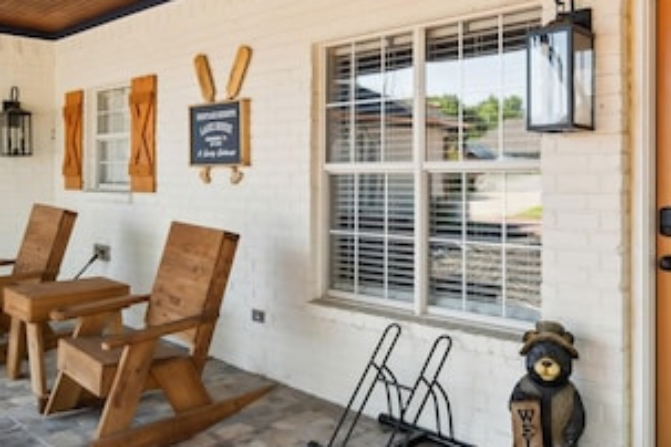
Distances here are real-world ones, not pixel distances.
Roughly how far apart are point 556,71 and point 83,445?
2.95 metres

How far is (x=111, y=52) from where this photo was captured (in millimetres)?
6326

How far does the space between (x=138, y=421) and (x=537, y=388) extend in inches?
89.5

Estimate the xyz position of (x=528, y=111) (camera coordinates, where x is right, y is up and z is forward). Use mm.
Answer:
(848, 492, 2941)

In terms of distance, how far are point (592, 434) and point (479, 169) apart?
53.6 inches

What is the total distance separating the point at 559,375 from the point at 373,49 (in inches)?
86.3

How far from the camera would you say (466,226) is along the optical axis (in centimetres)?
361

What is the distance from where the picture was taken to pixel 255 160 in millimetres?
4712

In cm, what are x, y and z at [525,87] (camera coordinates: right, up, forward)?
(91, 65, 317)

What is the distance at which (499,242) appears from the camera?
136 inches

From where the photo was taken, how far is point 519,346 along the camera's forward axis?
3244 mm

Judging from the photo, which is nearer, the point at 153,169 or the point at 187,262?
the point at 187,262

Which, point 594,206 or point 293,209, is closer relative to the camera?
point 594,206

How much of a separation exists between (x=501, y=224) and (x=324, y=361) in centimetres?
149

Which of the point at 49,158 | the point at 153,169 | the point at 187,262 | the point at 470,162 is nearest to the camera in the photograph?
the point at 470,162

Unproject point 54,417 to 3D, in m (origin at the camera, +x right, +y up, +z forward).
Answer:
(-1.55, -1.07, 4.09)

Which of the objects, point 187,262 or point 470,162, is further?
point 187,262

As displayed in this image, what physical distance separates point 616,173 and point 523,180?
57 centimetres

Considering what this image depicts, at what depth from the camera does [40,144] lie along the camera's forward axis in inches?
287

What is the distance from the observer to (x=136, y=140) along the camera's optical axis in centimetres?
589

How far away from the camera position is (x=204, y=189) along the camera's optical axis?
5.21 meters

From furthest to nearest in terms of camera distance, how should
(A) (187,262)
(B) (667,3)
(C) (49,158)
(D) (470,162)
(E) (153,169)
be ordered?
(C) (49,158)
(E) (153,169)
(A) (187,262)
(D) (470,162)
(B) (667,3)

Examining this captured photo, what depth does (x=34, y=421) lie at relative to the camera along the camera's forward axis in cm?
404
